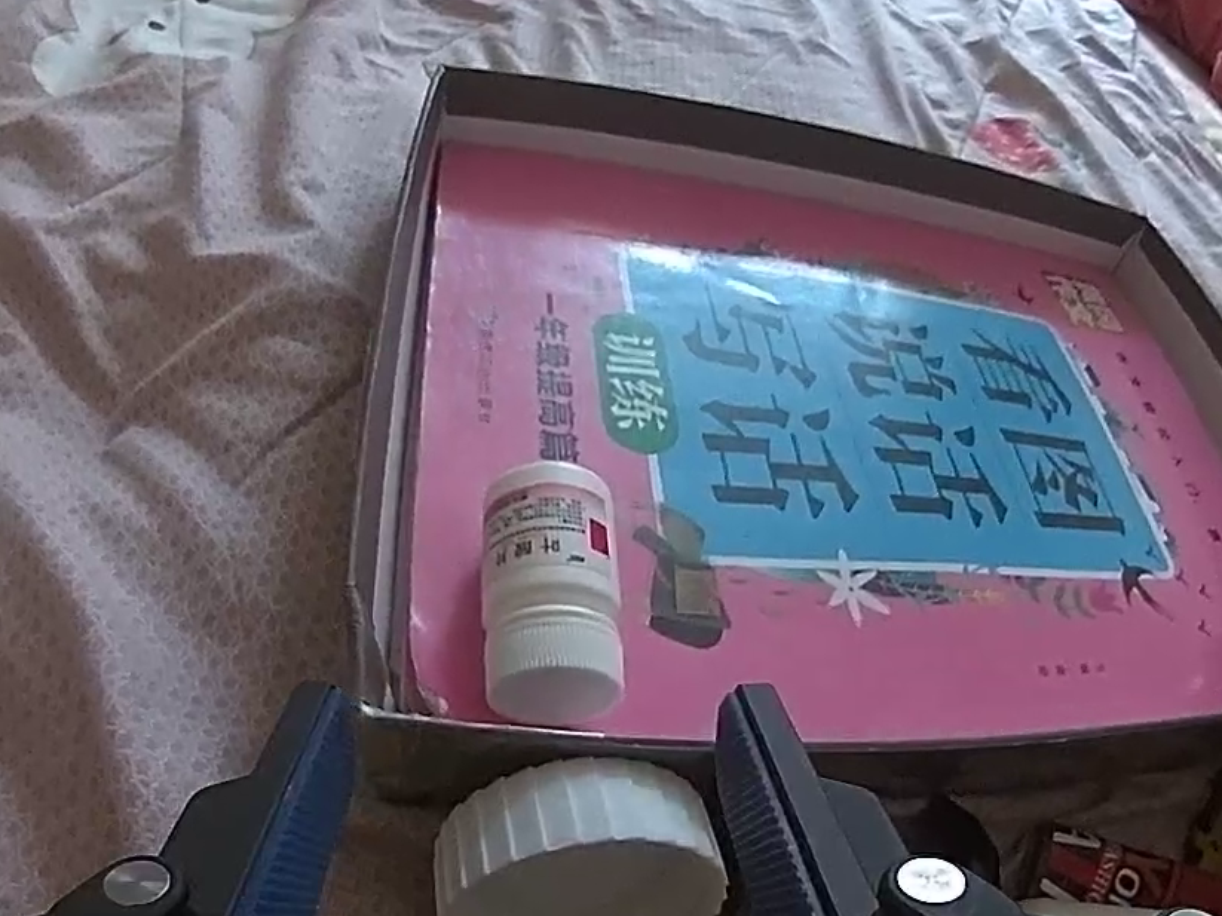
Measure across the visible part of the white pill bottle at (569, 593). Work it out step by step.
Actual size ≈ 2.5 cm
Endpoints: (483, 598), (619, 591)
Apparent size = √((619 - 483)² + (598 - 591)²) = 136 px
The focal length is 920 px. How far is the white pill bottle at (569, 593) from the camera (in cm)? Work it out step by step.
Depth = focal length · actual size / apparent size = 920 · 2.5 / 136 = 16.9 cm
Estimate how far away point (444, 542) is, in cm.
19.6
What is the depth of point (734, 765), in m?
0.104
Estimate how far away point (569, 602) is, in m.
0.163
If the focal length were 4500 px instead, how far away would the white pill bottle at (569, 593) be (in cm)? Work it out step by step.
Depth = focal length · actual size / apparent size = 4500 · 2.5 / 136 = 82.7 cm
